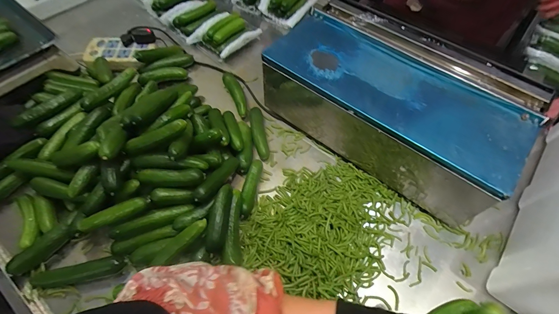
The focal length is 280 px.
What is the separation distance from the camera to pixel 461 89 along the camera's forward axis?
0.526 meters

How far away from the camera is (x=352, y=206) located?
0.576 meters

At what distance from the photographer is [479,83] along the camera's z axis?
53.5cm

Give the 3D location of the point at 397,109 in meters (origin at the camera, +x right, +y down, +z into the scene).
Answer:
(0.207, -0.084, 0.500)

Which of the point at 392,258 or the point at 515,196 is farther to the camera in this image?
the point at 515,196

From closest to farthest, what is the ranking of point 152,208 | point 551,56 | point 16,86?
1. point 152,208
2. point 16,86
3. point 551,56

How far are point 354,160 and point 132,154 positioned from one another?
445mm

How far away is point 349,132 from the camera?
0.658m

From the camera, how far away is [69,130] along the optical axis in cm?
58.7

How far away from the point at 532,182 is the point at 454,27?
20.80 inches

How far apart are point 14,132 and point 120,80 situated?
22.7 centimetres

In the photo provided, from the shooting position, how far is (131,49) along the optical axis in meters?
0.774

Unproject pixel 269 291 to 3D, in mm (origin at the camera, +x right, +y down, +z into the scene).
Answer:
(-13, 170, 359)

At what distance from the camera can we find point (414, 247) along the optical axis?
0.545m

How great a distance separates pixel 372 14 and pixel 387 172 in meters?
0.352

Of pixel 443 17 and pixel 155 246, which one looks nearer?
pixel 155 246

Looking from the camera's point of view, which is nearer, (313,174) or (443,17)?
(313,174)

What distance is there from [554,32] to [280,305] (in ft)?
3.780

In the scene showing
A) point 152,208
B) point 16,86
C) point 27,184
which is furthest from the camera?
point 16,86

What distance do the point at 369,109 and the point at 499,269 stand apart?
1.194ft

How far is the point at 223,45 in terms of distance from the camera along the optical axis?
774 mm

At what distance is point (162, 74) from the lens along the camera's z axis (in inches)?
28.63

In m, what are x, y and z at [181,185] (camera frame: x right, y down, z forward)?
(-0.178, 0.052, 0.516)
